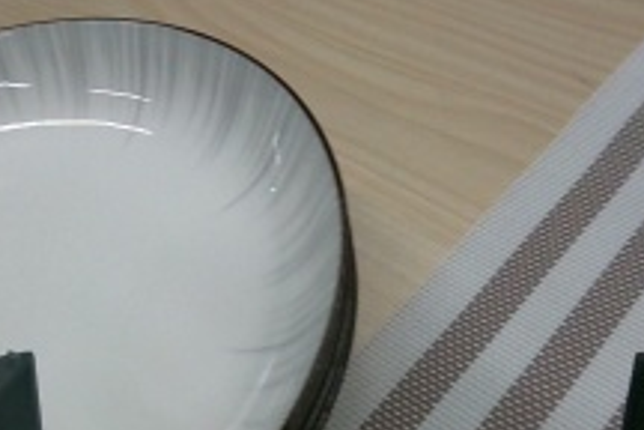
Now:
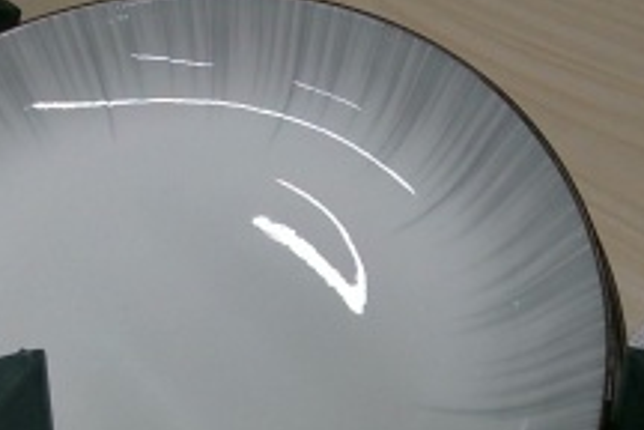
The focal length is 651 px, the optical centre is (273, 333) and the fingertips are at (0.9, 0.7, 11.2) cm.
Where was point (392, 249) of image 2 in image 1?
[216, 227]
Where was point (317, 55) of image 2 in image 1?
[156, 71]
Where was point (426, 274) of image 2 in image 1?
[243, 246]
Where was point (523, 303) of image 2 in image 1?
[302, 258]
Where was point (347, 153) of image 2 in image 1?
[183, 155]
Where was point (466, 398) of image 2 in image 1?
[261, 339]
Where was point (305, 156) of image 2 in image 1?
[152, 161]
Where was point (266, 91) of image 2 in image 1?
[120, 107]
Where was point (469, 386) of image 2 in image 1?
[264, 329]
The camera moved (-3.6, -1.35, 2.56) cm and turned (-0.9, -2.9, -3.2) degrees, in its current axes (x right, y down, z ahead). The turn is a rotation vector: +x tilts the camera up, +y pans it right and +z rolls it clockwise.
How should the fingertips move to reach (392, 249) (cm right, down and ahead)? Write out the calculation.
In image 1: (216, 227)
Lens distortion: small
Without the rotation = (216, 227) rotated by (0.9, 2.9, 3.2) degrees = (255, 215)
Shift in x = 255 - 392 = -137 px
Pixels from centre = 255 - 273 = -18 px
Depth = (focal length * move right - pixels from centre * move ahead) / shift = (651 * (-3.6) - (-18) * 2.56) / (-137) = (-2343.6 - (-46.08)) / (-137) = -2297.52 / (-137) = 16.8 cm
Right of the camera = (x - centre x) * depth / focal length = (392 - 273) * 16.8 / 651 = 3.1 cm
Down from the camera = (y - centre y) * depth / focal length = (249 - 333) * 16.8 / 651 = -2.2 cm
From the fingertips = (right, down, depth) - fingertips = (3.1, -2.2, 16.8) - (0.9, 0.7, 11.2) = (2.2, -2.9, 5.6) cm
Between the fingers? no
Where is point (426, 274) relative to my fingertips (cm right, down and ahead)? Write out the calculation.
In image 1: (243, 246)
Lens distortion: small
Without the rotation = (243, 246) rotated by (0.9, 2.9, 3.2) degrees = (281, 235)
Shift in x = 281 - 426 = -145 px
Pixels from centre = 281 - 273 = 8 px
Depth = (focal length * move right - pixels from centre * move ahead) / shift = (651 * (-3.6) - 8 * 2.56) / (-145) = (-2343.6 - 20.48) / (-145) = -2364.08 / (-145) = 16.3 cm
Right of the camera = (x - centre x) * depth / focal length = (426 - 273) * 16.3 / 651 = 3.8 cm
Down from the camera = (y - centre y) * depth / focal length = (274 - 333) * 16.3 / 651 = -1.5 cm
From the fingertips = (right, down, depth) - fingertips = (3.8, -1.5, 16.3) - (0.9, 0.7, 11.2) = (2.9, -2.2, 5.1) cm
Between the fingers? no
